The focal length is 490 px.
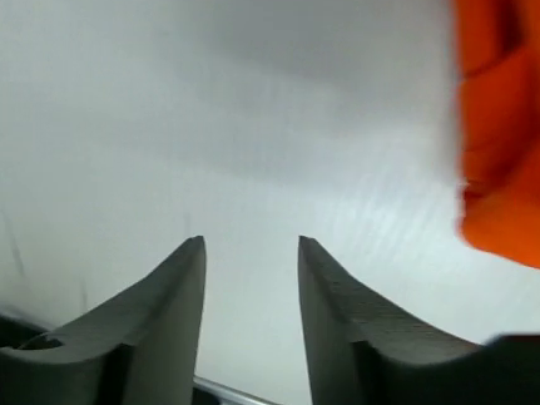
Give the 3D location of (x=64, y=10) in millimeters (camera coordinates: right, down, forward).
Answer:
(-73, -68, 169)

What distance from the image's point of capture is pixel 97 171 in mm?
216

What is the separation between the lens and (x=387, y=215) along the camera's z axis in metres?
0.189

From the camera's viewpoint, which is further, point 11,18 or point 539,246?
point 11,18

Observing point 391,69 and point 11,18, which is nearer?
point 391,69

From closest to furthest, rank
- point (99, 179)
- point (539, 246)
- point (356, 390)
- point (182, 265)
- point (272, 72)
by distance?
point (356, 390)
point (182, 265)
point (539, 246)
point (272, 72)
point (99, 179)

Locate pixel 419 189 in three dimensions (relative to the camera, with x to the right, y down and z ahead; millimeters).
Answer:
(54, -5, 178)

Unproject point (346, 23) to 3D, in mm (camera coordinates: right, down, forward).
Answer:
(23, -54, 147)

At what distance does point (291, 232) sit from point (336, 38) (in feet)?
0.284

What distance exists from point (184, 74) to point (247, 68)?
0.079ft

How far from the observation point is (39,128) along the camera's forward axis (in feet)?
0.683

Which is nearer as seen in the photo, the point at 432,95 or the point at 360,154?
the point at 432,95

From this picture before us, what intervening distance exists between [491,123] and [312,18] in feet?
0.200

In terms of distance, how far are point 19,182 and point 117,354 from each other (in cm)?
19.8

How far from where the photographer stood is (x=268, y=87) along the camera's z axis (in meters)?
0.168

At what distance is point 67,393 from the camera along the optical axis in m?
0.050

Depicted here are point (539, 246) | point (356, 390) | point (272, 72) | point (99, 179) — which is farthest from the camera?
point (99, 179)

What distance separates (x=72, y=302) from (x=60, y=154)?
0.382ft

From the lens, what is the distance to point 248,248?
0.729 feet

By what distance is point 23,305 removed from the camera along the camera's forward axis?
12.31 inches

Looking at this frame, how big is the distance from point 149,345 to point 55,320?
0.272 metres

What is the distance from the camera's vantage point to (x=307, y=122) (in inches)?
6.78

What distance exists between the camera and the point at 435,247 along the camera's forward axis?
0.633 ft
